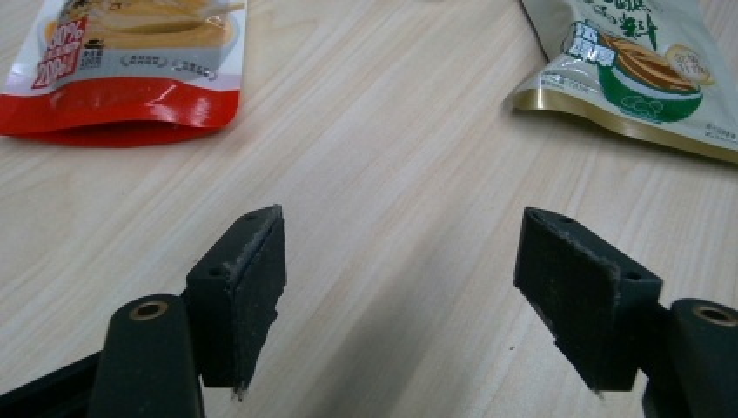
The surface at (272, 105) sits 0.169 meters from the camera.
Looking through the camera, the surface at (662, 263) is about 0.153 meters away.
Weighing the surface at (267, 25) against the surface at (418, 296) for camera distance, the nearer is the surface at (418, 296).
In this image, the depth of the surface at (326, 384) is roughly 0.122 meters.
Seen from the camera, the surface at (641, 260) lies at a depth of 0.153 meters.
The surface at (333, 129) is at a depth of 0.167 meters.
